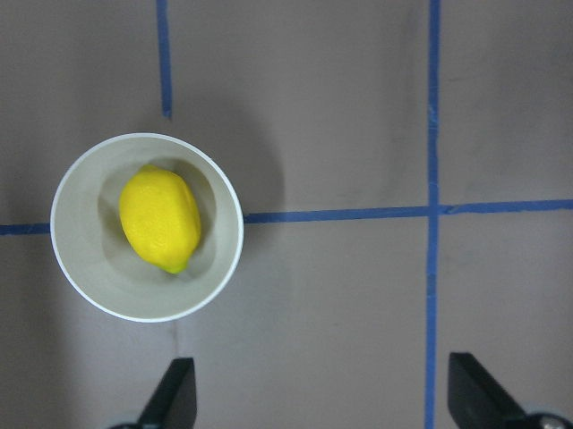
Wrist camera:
### In standard image coordinates, is the x value of the lemon less than half the image width? Format: JSON
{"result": "yes"}

### When packing a bag, which of the lemon or the bowl near column 98, row 261 is the bulkier item to fit in? Format: JSON
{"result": "the bowl"}

